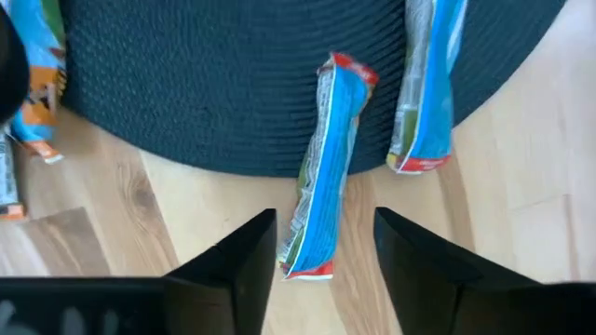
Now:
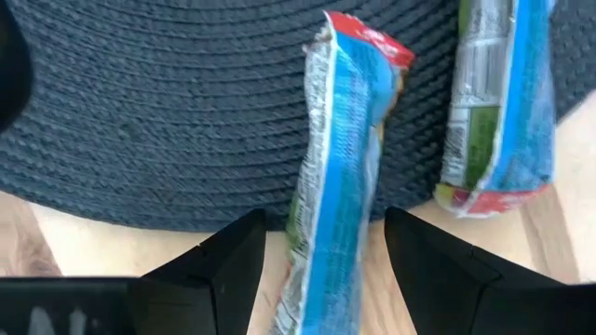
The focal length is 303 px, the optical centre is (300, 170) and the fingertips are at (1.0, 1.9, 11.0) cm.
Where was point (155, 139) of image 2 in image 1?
[222, 117]
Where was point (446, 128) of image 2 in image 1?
[393, 121]
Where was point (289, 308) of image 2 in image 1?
[299, 219]
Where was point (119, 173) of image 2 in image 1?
[199, 137]
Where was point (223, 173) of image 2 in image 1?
[263, 140]
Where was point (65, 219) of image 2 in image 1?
[161, 161]
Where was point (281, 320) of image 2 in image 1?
[294, 225]
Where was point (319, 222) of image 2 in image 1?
[321, 167]
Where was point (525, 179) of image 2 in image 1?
[435, 152]
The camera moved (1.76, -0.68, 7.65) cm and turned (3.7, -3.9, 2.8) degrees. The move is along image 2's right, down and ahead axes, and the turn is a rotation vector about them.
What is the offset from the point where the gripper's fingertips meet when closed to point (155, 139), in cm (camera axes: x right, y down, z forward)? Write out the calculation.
Same point in image 1: (222, 117)
Lens distortion: small
Corrected for the turn = (222, 117) rotated by (-3.7, 3.9, -2.8) degrees = (242, 141)
Parallax in x = 242 - 155 = 87 px
Pixels from centre = 242 - 300 = -58 px
Depth = (focal length × move right - pixels from centre × move ahead) / parallax = (303 × 1.76 - (-58) × 7.65) / 87 = (533.28 - (-443.7)) / 87 = 976.98 / 87 = 11.2 cm
Right of the camera = (x - centre x) × depth / focal length = (155 - 300) × 11.2 / 303 = -5.4 cm
Down from the camera = (y - centre y) × depth / focal length = (139 - 170) × 11.2 / 303 = -1.1 cm
Offset = (right, down, depth) - fingertips = (-5.4, -1.1, 11.2) - (1.0, 1.9, 11.0) = (-6.4, -3.0, 0.2) cm
Between the fingers? no
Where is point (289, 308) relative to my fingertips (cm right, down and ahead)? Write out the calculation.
Same point in image 1: (299, 219)
Lens distortion: small
Corrected for the turn = (299, 219) rotated by (-3.7, 3.9, -2.8) degrees = (323, 239)
Parallax in y = 239 - 308 = -69 px
Pixels from centre = 239 - 170 = 69 px
Depth = (focal length × move down - pixels from centre × move ahead) / parallax = (303 × (-0.68) - 69 × 7.65) / (-69) = (-206.04 - 527.85) / (-69) = -733.89 / (-69) = 10.6 cm
Right of the camera = (x - centre x) × depth / focal length = (289 - 300) × 10.6 / 303 = -0.4 cm
Down from the camera = (y - centre y) × depth / focal length = (308 - 170) × 10.6 / 303 = 4.8 cm
Offset = (right, down, depth) - fingertips = (-0.4, 4.8, 10.6) - (1.0, 1.9, 11.0) = (-1.4, 2.9, -0.4) cm
Between the fingers? no
